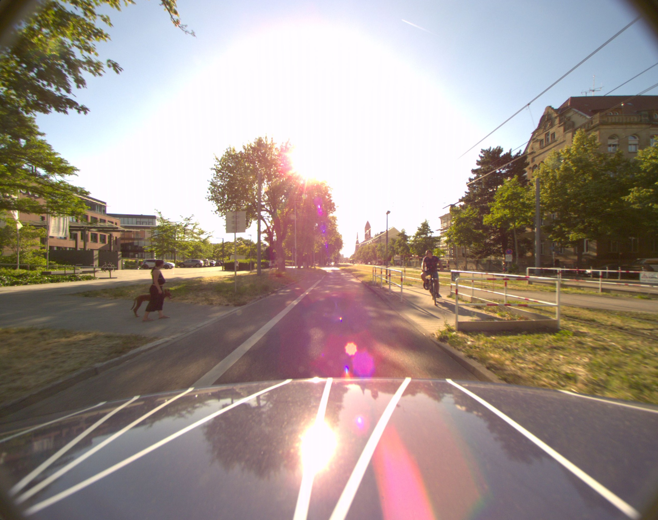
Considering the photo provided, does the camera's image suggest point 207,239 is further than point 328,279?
Yes

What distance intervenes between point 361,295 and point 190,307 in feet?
23.7

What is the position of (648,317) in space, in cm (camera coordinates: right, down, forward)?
(820, 142, 595)

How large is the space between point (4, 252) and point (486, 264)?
53768 millimetres

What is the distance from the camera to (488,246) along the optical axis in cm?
3741

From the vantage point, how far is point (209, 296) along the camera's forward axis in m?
10.8

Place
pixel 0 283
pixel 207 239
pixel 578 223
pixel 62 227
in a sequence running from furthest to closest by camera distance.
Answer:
pixel 207 239
pixel 578 223
pixel 62 227
pixel 0 283

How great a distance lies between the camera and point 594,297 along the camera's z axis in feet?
30.6

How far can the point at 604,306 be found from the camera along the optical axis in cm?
764

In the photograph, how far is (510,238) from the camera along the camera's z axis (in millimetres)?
36776

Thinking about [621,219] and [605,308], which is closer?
[605,308]

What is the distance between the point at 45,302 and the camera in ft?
27.1

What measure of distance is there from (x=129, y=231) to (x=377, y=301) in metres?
35.4

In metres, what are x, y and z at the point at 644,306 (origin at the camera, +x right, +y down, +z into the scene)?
(10.19, 1.43, 7.50)

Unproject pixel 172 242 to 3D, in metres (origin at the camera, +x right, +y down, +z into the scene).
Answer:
(-32.13, -4.06, 47.05)

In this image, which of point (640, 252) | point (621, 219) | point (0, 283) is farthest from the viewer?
point (640, 252)

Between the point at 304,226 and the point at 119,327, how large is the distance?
97.1 ft

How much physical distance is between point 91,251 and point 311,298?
3023 centimetres

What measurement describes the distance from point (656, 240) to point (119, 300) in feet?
175

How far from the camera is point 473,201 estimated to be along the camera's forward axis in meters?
40.1

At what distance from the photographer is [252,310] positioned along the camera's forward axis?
8.50 meters

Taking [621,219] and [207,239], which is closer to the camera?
[621,219]

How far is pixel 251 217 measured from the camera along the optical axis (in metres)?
29.2
